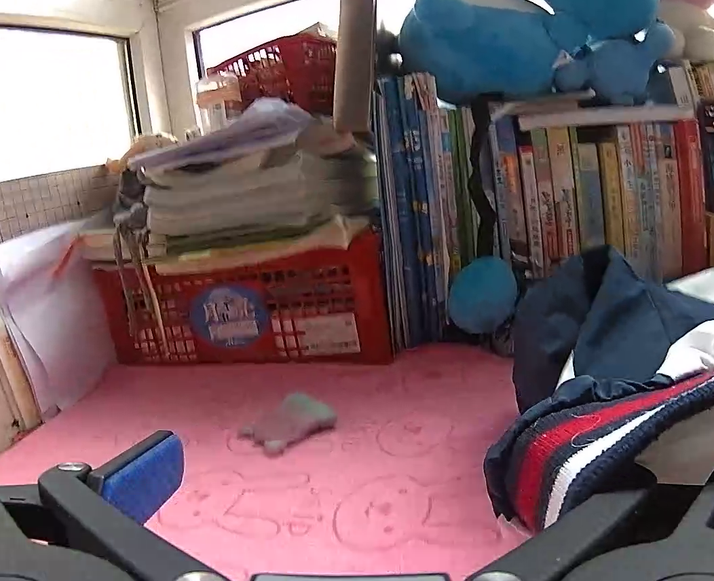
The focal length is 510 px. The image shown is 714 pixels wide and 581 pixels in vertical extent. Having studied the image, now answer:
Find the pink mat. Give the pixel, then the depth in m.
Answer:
(352, 419), 0.418 m

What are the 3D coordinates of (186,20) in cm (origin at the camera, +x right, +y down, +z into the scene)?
(-28.2, -45.4, 73.1)

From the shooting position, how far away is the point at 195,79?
76.4cm

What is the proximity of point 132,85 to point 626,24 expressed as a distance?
2.359 feet

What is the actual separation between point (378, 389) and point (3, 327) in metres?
0.412

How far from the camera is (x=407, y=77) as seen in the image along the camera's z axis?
1.555ft

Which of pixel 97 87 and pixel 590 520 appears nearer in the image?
pixel 590 520

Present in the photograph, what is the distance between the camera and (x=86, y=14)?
0.592 metres

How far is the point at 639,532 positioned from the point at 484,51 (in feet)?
1.603

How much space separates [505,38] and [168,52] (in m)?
0.572

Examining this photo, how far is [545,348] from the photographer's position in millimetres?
288

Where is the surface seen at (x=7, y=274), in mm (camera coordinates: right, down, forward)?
(-381, -23, 463)

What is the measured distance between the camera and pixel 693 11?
0.459 meters

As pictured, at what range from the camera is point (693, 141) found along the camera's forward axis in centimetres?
42.2

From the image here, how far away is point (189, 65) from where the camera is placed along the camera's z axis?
0.755m

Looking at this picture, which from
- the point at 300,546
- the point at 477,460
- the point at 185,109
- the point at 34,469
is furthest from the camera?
the point at 185,109

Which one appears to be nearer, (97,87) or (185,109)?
(97,87)

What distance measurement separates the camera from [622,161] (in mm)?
481
